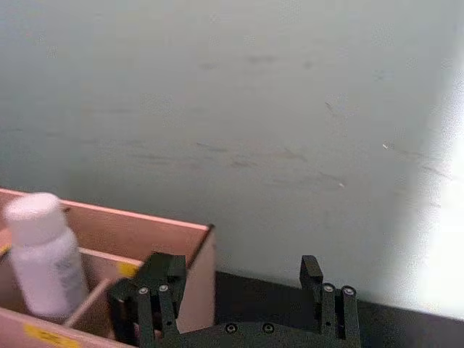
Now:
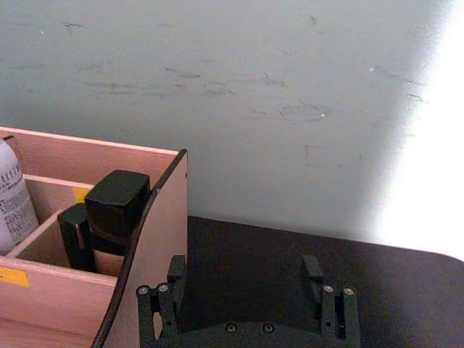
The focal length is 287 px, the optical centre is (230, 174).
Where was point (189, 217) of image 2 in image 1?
[217, 272]
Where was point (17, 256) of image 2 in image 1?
[72, 326]
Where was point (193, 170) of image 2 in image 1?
[221, 230]
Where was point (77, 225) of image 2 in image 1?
[123, 302]
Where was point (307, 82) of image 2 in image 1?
[324, 156]
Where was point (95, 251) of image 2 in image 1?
[135, 325]
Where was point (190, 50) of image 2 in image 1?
[218, 129]
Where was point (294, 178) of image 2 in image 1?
[316, 240]
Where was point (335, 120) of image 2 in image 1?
[353, 189]
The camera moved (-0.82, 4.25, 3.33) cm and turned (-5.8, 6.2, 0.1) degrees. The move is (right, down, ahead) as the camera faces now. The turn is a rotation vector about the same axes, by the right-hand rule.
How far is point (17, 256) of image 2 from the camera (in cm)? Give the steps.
In image 1: (72, 326)
Lens distortion: small
Corrected for the turn = (72, 326) rotated by (5.8, -6.2, -0.1) degrees = (38, 300)
Shift in y = 300 - 256 = 44 px
Pixels from centre = 300 - 174 = 126 px
Depth = (focal length * move down - pixels from centre * move ahead) / shift = (287 * 4.25 - 126 * 3.33) / 44 = (1219.75 - 419.58) / 44 = 800.17 / 44 = 18.2 cm
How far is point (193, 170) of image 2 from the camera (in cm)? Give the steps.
In image 1: (221, 230)
Lens distortion: small
Corrected for the turn = (221, 230) rotated by (5.8, -6.2, -0.1) degrees = (190, 201)
Shift in y = 201 - 170 = 31 px
Pixels from centre = 201 - 174 = 27 px
Depth = (focal length * move down - pixels from centre * move ahead) / shift = (287 * 4.25 - 27 * 3.33) / 31 = (1219.75 - 89.91) / 31 = 1129.84 / 31 = 36.4 cm
